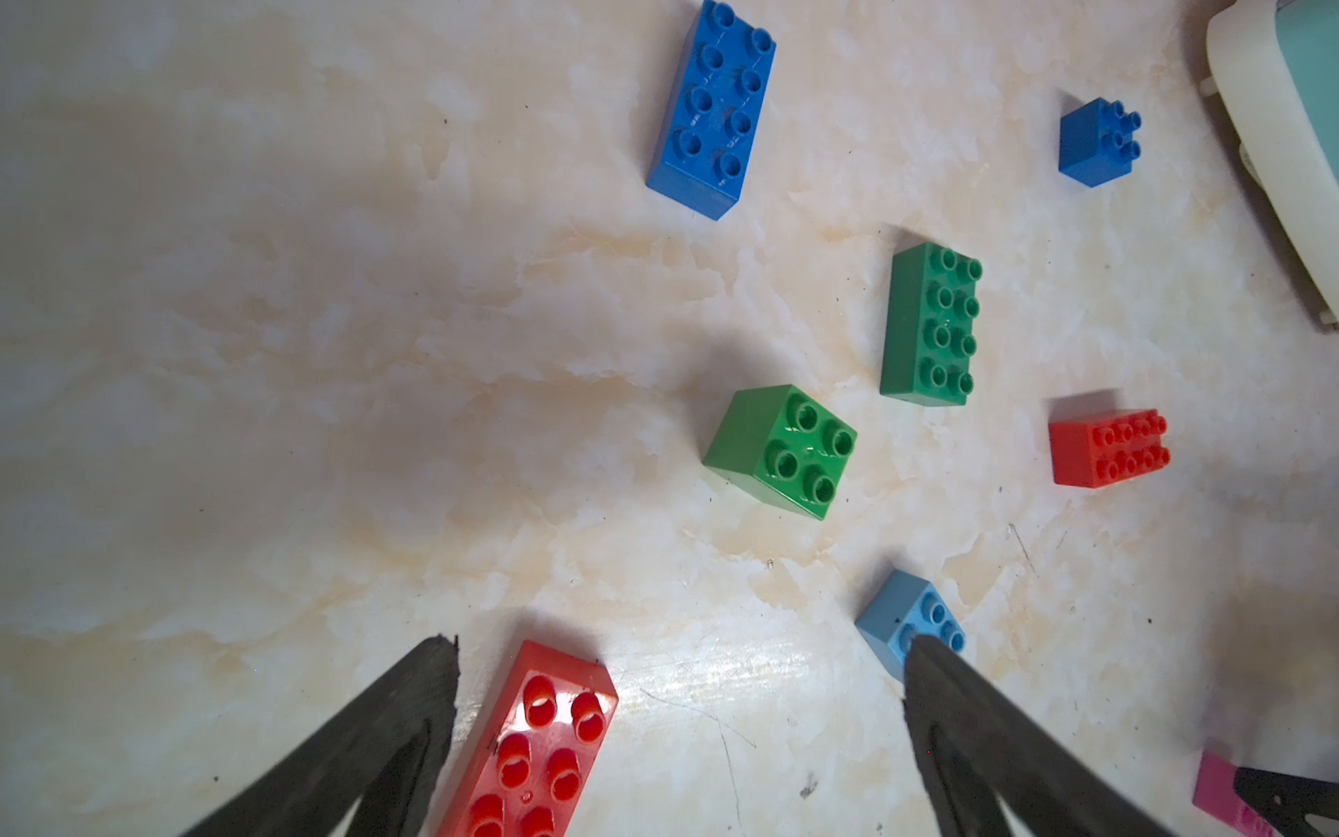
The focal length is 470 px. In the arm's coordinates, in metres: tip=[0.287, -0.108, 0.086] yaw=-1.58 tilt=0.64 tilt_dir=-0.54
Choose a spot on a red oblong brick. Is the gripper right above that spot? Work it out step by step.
Red oblong brick: pixel (535, 739)
Spot straight below the gripper: (598, 575)
Gap right in the image ≈ -0.022 m
Gap up in the image ≈ -0.039 m
Image right, in the arm's axes = (cos(yaw), sin(yaw)) = (cos(-1.58), sin(-1.58)) = (-0.009, -1.000)
Image up, in the arm's axes = (-sin(yaw), cos(yaw)) = (1.000, -0.009)
Move = gap right * image right + gap up * image up = -0.022 * (-0.009, -1.000) + (-0.039) * (1.000, -0.009) = (-0.039, 0.022) m
Target = tip + move = (0.287, -0.108) + (-0.039, 0.022) = (0.248, -0.086) m
Distance to move = sqrt((-0.039)^2 + 0.022^2) = 0.045 m
Lined up (within 0.02 m)? 0.045 >= 0.02, so no
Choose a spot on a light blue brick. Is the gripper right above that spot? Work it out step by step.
Light blue brick: pixel (902, 620)
Spot straight below the gripper: (598, 575)
Gap right in the image ≈ 0.120 m
Gap up in the image ≈ -0.024 m
Image right, in the arm's axes = (cos(yaw), sin(yaw)) = (cos(-1.58), sin(-1.58)) = (-0.009, -1.000)
Image up, in the arm's axes = (-sin(yaw), cos(yaw)) = (1.000, -0.009)
Move = gap right * image right + gap up * image up = 0.120 * (-0.009, -1.000) + (-0.024) * (1.000, -0.009) = (-0.025, -0.120) m
Target = tip + move = (0.287, -0.108) + (-0.025, -0.120) = (0.262, -0.228) m
Distance to move = sqrt((-0.025)^2 + (-0.120)^2) = 0.123 m
Lined up (within 0.02 m)? 0.123 >= 0.02, so no
